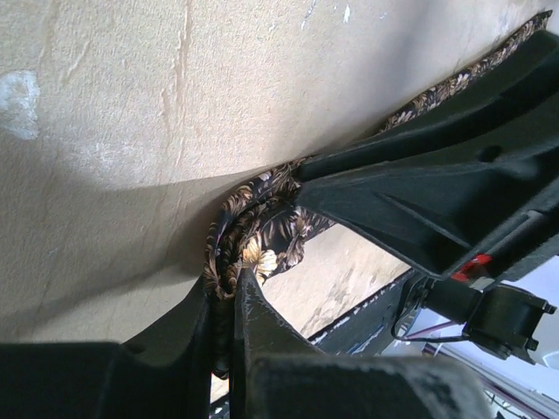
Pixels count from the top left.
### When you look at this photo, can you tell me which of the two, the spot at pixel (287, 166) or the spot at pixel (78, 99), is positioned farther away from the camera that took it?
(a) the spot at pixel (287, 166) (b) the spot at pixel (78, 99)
(a) the spot at pixel (287, 166)

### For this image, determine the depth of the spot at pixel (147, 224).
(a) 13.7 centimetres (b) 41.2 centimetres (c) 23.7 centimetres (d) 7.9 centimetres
(a) 13.7 centimetres

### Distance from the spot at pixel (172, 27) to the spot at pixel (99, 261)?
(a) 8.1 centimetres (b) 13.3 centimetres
(a) 8.1 centimetres

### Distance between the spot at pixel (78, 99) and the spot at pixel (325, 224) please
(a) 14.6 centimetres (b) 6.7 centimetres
(a) 14.6 centimetres

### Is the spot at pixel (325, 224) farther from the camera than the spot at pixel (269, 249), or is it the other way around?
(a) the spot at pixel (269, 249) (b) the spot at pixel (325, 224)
(b) the spot at pixel (325, 224)

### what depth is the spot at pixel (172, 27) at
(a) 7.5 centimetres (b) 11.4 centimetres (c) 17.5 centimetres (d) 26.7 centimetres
(b) 11.4 centimetres

